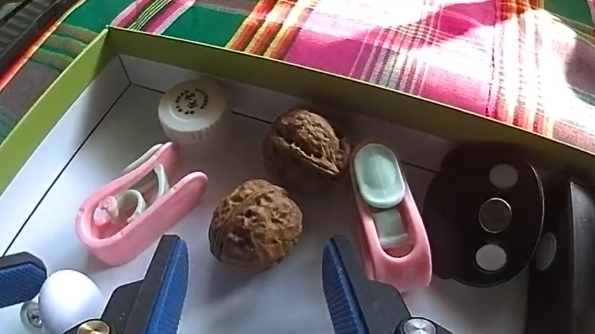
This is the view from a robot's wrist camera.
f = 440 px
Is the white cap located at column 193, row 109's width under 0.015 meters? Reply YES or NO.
NO

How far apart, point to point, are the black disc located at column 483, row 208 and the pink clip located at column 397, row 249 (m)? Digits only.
0.03

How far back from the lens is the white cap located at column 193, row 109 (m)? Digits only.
0.16

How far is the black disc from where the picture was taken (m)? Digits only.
0.12

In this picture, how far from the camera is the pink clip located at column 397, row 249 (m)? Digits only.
0.12

